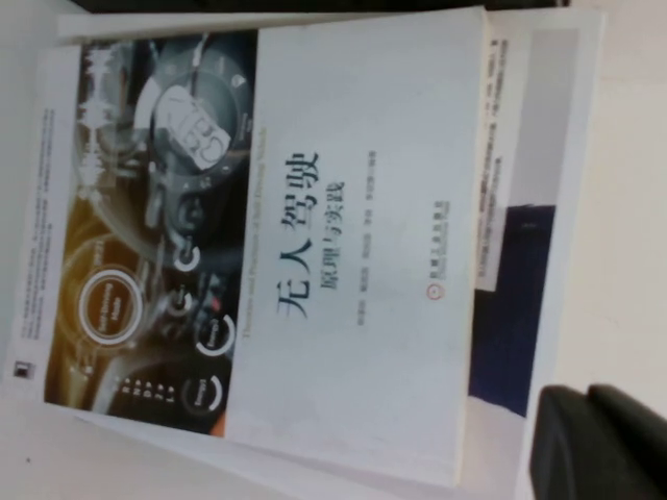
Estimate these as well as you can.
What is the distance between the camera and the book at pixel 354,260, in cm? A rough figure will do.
28 cm.
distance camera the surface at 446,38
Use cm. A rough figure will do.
28 cm.
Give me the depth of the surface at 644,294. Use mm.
280 mm.
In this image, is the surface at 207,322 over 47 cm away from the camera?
No.
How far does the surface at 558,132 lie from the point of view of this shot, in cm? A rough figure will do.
26 cm.
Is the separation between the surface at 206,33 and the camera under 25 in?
Yes.
